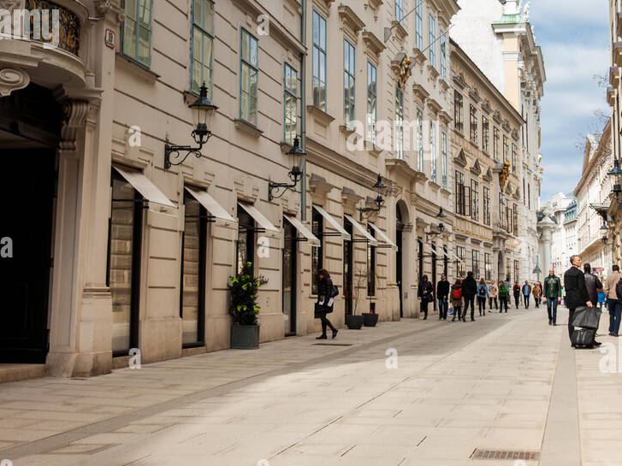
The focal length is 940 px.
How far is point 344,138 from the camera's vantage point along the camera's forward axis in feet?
89.8

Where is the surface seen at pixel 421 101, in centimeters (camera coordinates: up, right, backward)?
(530, 444, -3763)

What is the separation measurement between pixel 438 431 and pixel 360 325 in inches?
708

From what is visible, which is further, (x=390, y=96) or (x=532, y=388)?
(x=390, y=96)

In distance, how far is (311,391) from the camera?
1177cm

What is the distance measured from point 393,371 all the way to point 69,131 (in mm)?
5817

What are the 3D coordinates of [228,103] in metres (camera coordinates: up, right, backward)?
(2.56, -1.61, -18.64)

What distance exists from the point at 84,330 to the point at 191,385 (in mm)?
1807

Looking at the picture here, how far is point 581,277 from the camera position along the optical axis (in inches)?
742

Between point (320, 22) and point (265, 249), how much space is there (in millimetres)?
7512

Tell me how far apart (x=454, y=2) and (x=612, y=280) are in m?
22.1

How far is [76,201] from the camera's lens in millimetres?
13164

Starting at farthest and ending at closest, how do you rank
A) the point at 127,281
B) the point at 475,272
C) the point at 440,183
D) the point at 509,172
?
the point at 509,172 → the point at 475,272 → the point at 440,183 → the point at 127,281

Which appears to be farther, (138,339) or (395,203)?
(395,203)

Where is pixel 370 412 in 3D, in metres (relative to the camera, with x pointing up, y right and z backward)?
(-1.85, 0.62, -9.87)

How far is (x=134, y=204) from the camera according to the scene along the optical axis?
598 inches

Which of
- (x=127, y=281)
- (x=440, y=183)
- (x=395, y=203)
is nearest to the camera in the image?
(x=127, y=281)

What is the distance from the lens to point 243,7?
1947 cm

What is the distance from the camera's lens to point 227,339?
1847 centimetres

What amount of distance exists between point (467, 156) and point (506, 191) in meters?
14.1

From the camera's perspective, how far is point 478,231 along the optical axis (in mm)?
51359

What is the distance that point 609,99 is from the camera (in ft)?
122

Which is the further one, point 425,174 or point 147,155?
point 425,174
